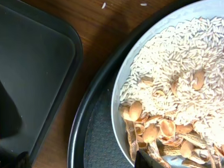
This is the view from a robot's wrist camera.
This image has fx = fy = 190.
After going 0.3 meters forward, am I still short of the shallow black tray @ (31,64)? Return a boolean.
False

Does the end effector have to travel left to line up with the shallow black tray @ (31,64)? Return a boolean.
True

